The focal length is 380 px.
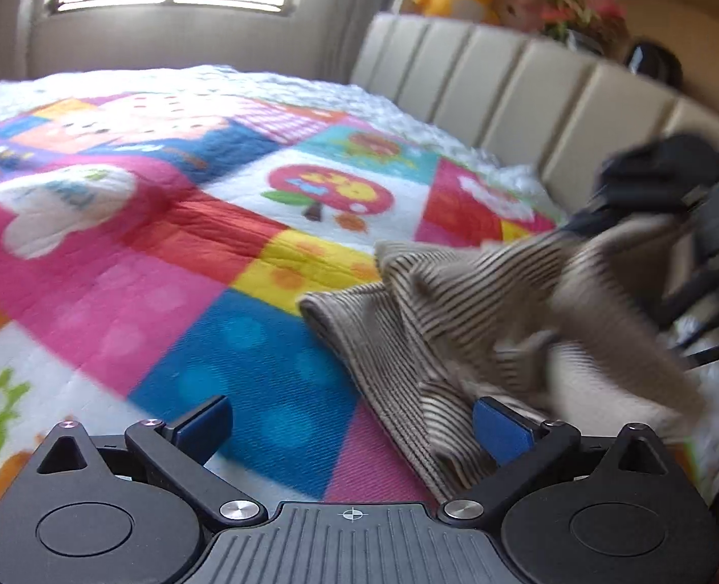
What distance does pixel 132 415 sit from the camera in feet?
0.45

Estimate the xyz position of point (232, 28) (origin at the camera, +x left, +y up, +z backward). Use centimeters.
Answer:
(65.5, 139.8, -157.0)

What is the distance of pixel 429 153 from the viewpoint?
2.006 ft

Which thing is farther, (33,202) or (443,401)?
(33,202)

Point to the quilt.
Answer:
(157,297)

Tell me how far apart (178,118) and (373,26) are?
1.04m

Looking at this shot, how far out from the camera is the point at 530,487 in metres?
0.07

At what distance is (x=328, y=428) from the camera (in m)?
0.16

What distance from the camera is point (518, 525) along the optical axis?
5.2 cm

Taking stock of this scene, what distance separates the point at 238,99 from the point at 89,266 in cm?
52.5

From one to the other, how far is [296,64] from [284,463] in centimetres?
218.5

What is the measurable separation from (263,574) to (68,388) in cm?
14.9

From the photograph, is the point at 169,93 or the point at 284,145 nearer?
the point at 284,145

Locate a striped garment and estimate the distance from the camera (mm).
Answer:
(456,328), 151 mm

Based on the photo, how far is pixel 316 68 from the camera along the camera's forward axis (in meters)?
1.89

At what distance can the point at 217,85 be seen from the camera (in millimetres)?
769

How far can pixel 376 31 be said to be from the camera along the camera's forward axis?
3.685 feet

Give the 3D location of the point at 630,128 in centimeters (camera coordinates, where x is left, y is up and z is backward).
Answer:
(-48.0, 29.5, -50.2)

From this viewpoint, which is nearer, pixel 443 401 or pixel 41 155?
pixel 443 401
